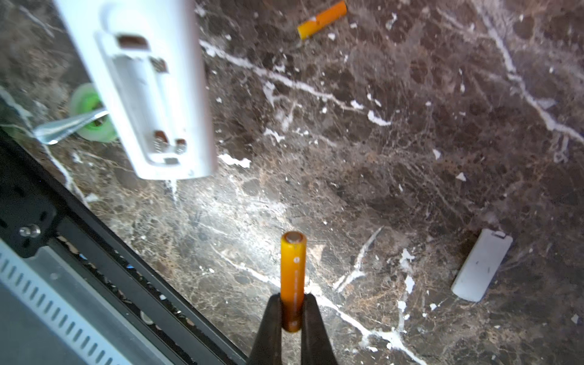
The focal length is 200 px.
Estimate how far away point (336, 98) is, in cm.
18.4
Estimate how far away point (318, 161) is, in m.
0.189
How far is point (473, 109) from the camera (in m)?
0.173
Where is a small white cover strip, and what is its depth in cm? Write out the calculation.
Location: (481, 265)
Endpoints: (462, 299), (499, 231)
Span in pixels = √((499 - 462)² + (299 - 231)²) = 77 px
Actual span ≈ 6.3 cm
Depth = focal length × actual span / span in pixels = 200 × 6.3 / 77 = 16.4 cm
